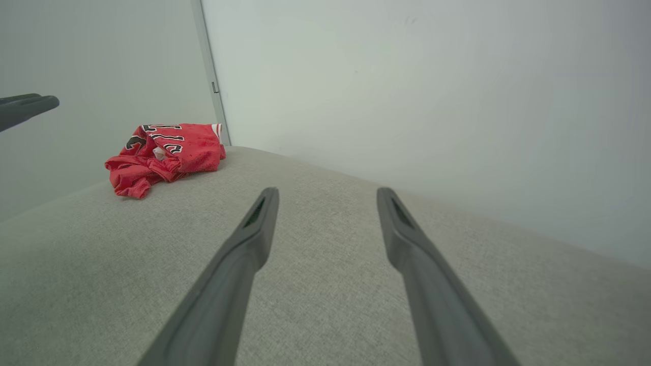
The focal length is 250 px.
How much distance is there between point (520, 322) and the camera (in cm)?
18.2

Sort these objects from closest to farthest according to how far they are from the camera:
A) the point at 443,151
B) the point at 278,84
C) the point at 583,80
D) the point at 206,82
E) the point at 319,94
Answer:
the point at 583,80, the point at 443,151, the point at 319,94, the point at 278,84, the point at 206,82

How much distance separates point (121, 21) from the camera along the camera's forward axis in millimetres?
596

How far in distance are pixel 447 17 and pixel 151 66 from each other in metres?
0.74

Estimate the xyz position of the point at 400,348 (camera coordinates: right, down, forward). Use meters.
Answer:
(0.053, 0.116, 0.168)

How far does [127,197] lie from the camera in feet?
1.19

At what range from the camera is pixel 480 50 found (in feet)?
1.28

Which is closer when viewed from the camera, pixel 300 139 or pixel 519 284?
pixel 519 284

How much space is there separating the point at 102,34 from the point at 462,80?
81.7 cm

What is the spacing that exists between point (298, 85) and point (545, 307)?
61.9 centimetres

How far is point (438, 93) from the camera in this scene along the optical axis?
450 mm

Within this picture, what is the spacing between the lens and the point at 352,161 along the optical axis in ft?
2.04

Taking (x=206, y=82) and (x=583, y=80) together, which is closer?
(x=583, y=80)

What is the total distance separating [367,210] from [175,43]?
763mm

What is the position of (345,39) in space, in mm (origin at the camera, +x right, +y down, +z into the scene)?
(44, -299, 520)

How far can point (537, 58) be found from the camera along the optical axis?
35.1 cm

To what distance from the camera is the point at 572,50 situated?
324 mm

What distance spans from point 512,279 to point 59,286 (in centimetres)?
42.9

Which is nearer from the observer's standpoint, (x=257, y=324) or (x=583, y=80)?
(x=257, y=324)

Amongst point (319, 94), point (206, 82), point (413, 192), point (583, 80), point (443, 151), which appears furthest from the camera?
point (206, 82)

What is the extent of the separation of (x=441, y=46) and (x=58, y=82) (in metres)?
0.83

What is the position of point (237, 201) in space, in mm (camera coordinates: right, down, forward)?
(-119, 28, 342)

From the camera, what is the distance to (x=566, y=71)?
1.102ft
